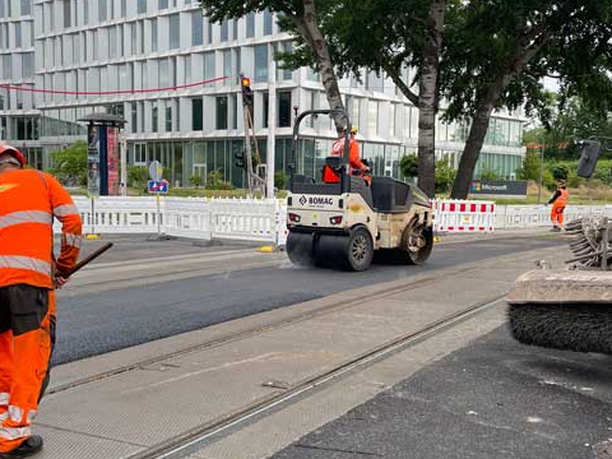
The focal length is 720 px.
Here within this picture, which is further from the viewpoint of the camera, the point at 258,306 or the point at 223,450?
the point at 258,306

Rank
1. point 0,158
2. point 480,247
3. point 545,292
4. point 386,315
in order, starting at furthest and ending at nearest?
point 480,247, point 386,315, point 545,292, point 0,158

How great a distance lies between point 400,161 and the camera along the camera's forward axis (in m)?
53.9

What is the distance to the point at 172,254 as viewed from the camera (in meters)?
14.4

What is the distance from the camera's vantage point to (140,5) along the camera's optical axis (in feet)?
189

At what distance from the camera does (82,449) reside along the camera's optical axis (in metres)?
3.95

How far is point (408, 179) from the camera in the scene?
181 feet

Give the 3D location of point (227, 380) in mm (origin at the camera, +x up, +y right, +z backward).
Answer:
(-1121, -582, -5322)

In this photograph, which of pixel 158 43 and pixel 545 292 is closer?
pixel 545 292

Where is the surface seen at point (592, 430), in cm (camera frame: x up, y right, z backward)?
(-121, 173, -432)

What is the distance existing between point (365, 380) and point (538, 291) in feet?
4.64

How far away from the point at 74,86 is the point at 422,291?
197 feet

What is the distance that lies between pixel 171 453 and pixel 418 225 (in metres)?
9.06

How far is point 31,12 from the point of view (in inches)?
2812

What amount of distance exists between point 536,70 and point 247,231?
571 inches

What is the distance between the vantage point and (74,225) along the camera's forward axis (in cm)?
397

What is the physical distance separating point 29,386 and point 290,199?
7.96 metres

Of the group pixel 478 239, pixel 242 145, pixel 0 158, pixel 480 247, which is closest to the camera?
pixel 0 158

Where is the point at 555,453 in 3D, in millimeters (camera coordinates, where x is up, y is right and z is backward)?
(-1236, 1377, -3951)

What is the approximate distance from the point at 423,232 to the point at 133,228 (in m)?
9.24

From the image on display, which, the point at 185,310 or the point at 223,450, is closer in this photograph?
the point at 223,450

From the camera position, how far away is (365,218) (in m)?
11.4

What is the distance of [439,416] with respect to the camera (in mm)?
4517
